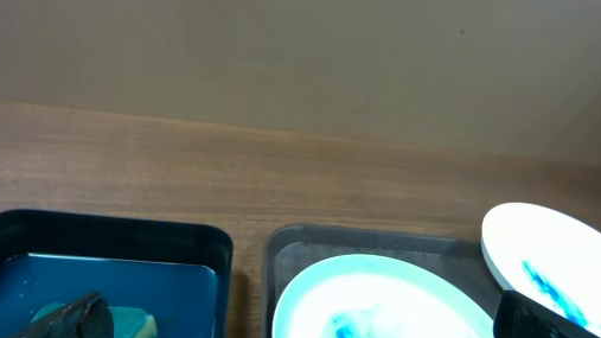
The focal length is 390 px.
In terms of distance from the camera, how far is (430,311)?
0.328 metres

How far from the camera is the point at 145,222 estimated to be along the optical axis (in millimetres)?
301

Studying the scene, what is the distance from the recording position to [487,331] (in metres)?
0.301

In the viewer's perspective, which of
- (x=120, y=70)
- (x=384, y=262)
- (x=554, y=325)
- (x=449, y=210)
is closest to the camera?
(x=554, y=325)

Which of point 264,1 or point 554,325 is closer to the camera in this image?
point 554,325

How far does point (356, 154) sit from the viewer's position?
0.596 metres

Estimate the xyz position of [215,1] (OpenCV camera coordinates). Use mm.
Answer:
(-112, -219, 509)

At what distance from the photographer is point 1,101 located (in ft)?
1.742

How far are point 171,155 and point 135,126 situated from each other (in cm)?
9.3

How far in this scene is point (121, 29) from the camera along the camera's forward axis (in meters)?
0.509

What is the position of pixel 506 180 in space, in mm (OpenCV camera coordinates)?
(335, 19, 618)

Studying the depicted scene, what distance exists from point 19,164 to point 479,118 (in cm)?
66.7

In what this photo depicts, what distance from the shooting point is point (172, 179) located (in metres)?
0.443

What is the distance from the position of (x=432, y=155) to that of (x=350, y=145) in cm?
14.6

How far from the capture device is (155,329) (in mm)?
256

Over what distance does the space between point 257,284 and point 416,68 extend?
0.430 m

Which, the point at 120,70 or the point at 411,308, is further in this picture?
the point at 120,70

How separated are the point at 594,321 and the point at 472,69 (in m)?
0.401

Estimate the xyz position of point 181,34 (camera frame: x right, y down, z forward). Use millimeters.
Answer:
(-160, -181, 524)

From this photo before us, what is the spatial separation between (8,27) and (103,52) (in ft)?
0.363

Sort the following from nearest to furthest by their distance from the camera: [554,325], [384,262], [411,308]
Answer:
[554,325] → [411,308] → [384,262]

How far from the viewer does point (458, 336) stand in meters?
0.308

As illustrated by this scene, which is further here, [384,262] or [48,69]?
[48,69]
